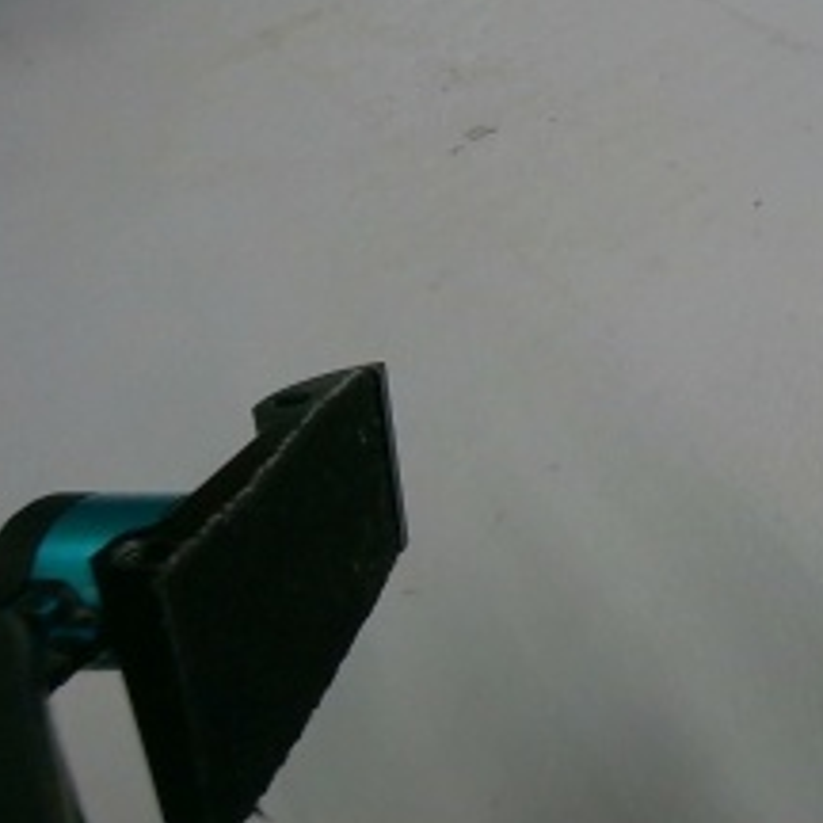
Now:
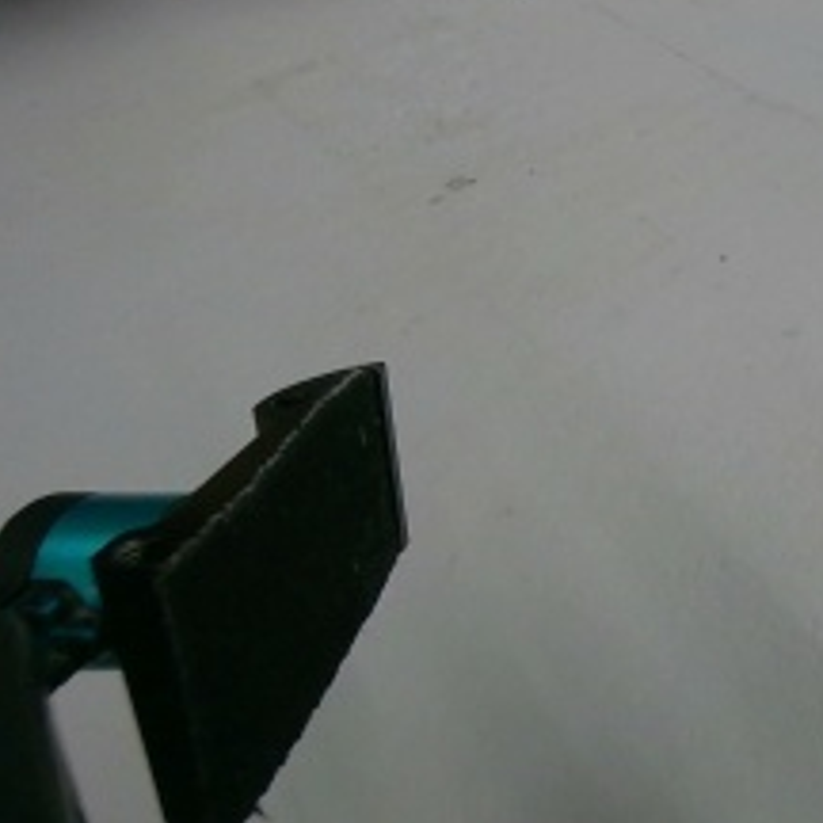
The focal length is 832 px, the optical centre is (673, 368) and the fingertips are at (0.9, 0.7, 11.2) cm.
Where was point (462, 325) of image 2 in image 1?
[492, 279]
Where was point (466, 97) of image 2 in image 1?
[481, 43]
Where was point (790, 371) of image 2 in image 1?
out of view
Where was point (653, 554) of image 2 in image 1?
[702, 509]
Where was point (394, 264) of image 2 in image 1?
[416, 218]
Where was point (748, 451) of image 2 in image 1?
[796, 400]
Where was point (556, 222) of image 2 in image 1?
[582, 171]
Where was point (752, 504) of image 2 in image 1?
[803, 455]
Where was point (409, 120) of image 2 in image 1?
[422, 68]
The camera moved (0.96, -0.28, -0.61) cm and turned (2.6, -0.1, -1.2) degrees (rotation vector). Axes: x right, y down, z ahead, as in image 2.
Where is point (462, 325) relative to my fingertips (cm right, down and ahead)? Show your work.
Same point in image 1: (492, 279)
Lens distortion: small
Without the rotation = (492, 279) rotated by (-2.6, 0.1, 1.2) degrees = (496, 313)
Shift in x = 496 - 462 = 34 px
Pixels from centre = 496 - 673 = -177 px
Depth = (focal length × move right - pixels from centre × move ahead) / shift = (832 × 0.96 - (-177) × (-0.61)) / 34 = (798.72 - 107.97) / 34 = 690.75 / 34 = 20.3 cm
Right of the camera = (x - centre x) × depth / focal length = (462 - 673) × 20.3 / 832 = -5.1 cm
Down from the camera = (y - centre y) × depth / focal length = (325 - 368) × 20.3 / 832 = -1.0 cm
From the fingertips = (right, down, depth) - fingertips = (-5.1, -1.0, 20.3) - (0.9, 0.7, 11.2) = (-6.0, -1.7, 9.1) cm
Would the fingertips close on that exact spot? no
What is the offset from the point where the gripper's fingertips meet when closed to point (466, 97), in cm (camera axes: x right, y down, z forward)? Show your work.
Same point in image 1: (481, 43)
Lens distortion: small
Without the rotation = (481, 43) rotated by (-2.6, 0.1, 1.2) degrees = (492, 82)
Shift in x = 492 - 466 = 26 px
Pixels from centre = 492 - 673 = -181 px
Depth = (focal length × move right - pixels from centre × move ahead) / shift = (832 × 0.96 - (-181) × (-0.61)) / 26 = (798.72 - 110.41) / 26 = 688.31 / 26 = 26.5 cm
Right of the camera = (x - centre x) × depth / focal length = (466 - 673) × 26.5 / 832 = -6.6 cm
Down from the camera = (y - centre y) × depth / focal length = (97 - 368) × 26.5 / 832 = -8.6 cm
From the fingertips = (right, down, depth) - fingertips = (-6.6, -8.6, 26.5) - (0.9, 0.7, 11.2) = (-7.5, -9.3, 15.3) cm
Would the fingertips close on that exact spot? no
